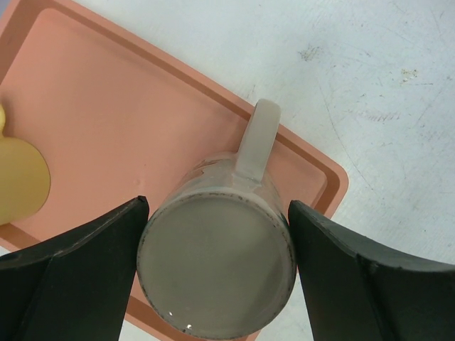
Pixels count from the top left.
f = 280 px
Operator: If a grayscale depth render shows close things white and distant things black, which would be whiter, the off-white mug at (217, 259) or the yellow mug at (24, 170)?
Robot: the off-white mug
Operator: To centre the tray at (121, 117) by trimming the frame, which side should I trim, left or right?
Robot: right
Operator: With 12 o'clock as straight ahead, which is closer to the direction of the tray at (121, 117) for a viewer at the camera looking where it looks: 9 o'clock or 3 o'clock?
Robot: 9 o'clock
Operator: If the camera's view of one object were obstructed by the other after lining them up, which would be doing the obstructing, the off-white mug at (217, 259) or the yellow mug at (24, 170)?
Robot: the off-white mug
